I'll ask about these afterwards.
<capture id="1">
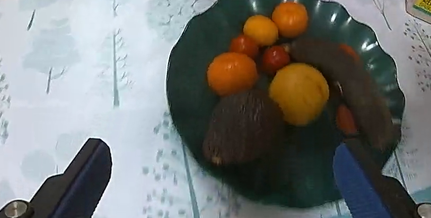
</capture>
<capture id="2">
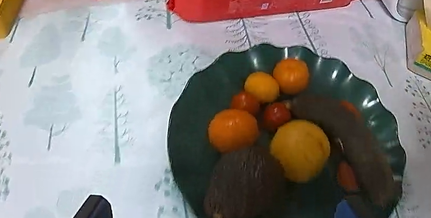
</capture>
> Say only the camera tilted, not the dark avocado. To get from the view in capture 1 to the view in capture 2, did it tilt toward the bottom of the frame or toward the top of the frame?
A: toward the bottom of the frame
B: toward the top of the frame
B
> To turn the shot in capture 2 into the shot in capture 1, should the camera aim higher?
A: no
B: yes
A
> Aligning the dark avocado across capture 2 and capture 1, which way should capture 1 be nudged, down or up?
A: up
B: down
B
